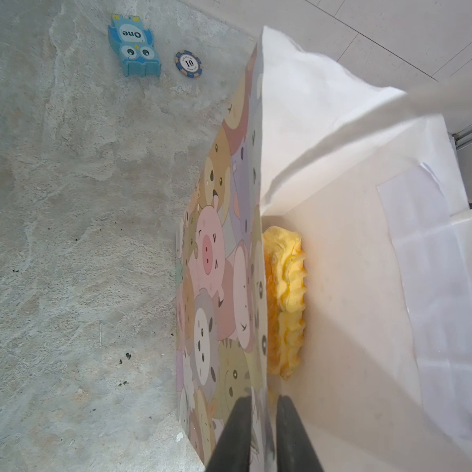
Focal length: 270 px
how far is the poker chip away from the gripper tips
Measure in mm. -> 447
Which way should I jog the tool to line it up with the blue owl block, left or right? -> left
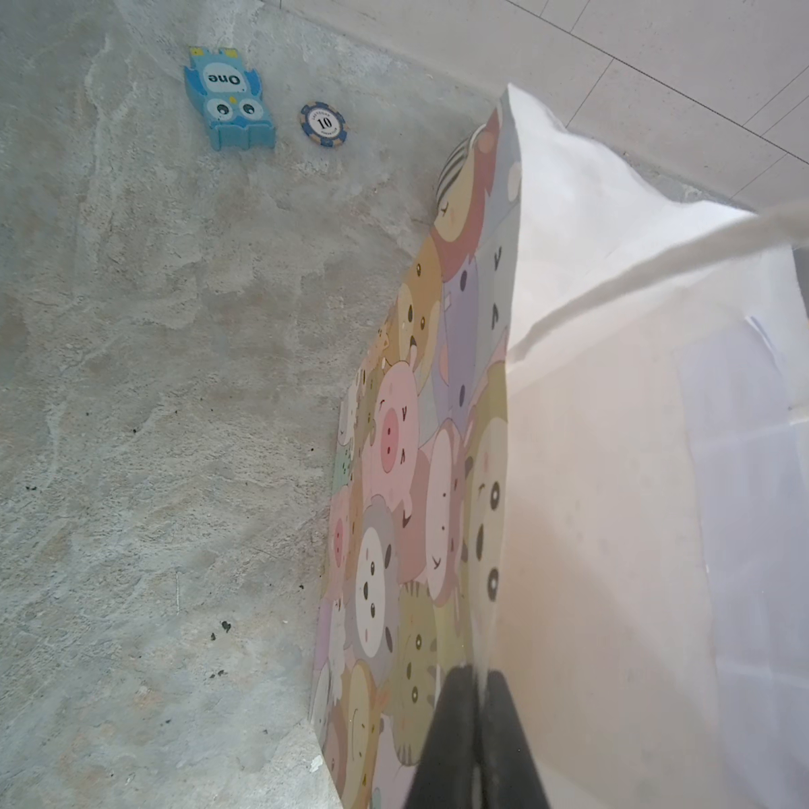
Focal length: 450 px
how far is the blue tile away from the gripper tips
Measure in mm. -> 420
Which way should I jog the tool to line it up with the poker chip, left or right? -> left
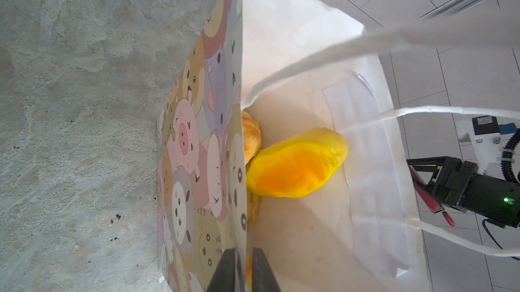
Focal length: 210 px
how far is the paper bag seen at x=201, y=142 away from the gripper tips
Measure in mm. -> 85
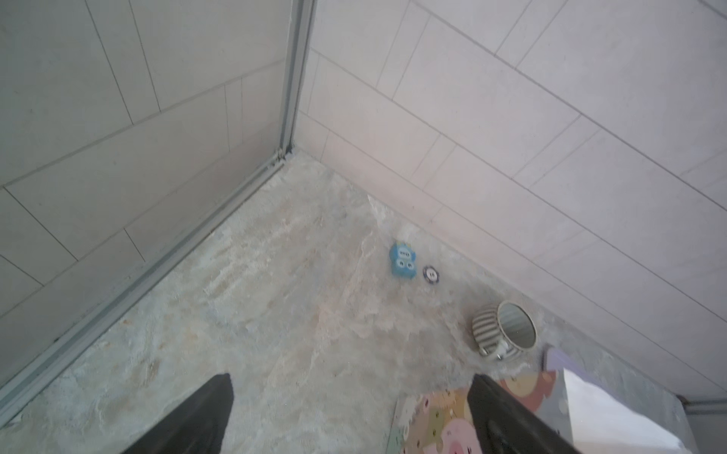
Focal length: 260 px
how far is the small blue toy away from the gripper tips
Measure in mm. -> 431
